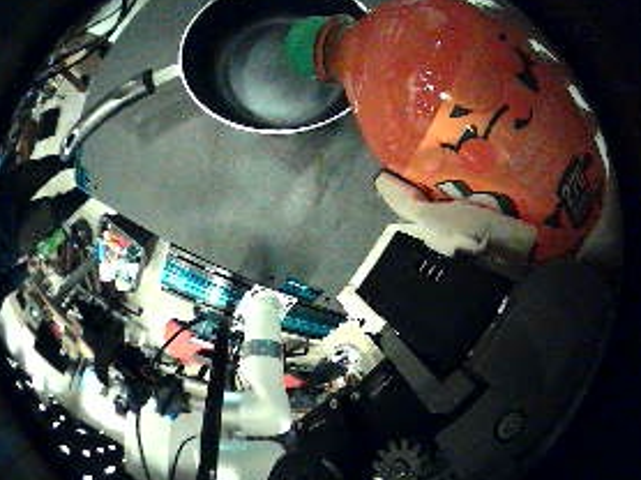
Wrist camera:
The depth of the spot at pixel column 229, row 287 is 41.9 cm.
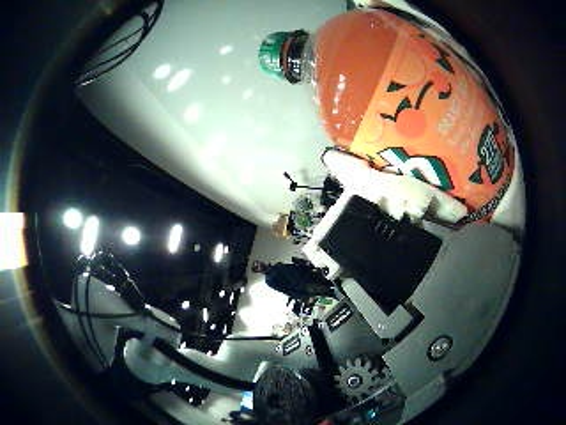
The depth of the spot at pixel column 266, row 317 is 545.6 cm.
